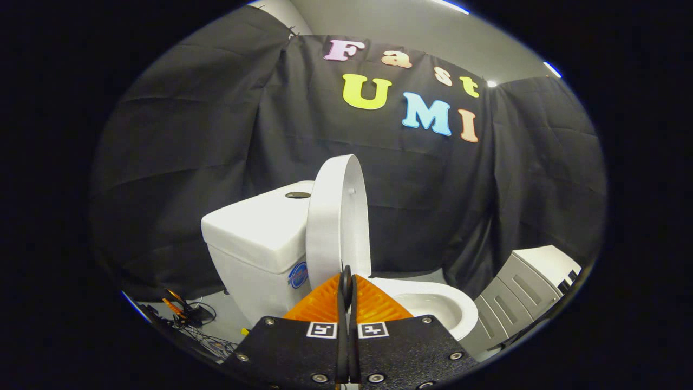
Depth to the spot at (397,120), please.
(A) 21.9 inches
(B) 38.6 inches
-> (B) 38.6 inches
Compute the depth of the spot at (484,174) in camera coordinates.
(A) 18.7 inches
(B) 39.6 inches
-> (B) 39.6 inches
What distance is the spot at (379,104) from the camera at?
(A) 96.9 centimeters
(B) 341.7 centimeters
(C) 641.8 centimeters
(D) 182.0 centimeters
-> (A) 96.9 centimeters
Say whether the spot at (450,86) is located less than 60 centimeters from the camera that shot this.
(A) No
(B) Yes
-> (A) No
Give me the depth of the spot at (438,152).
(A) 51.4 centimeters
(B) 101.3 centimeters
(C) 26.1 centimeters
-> (B) 101.3 centimeters
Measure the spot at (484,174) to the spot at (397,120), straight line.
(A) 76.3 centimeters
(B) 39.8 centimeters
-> (A) 76.3 centimeters
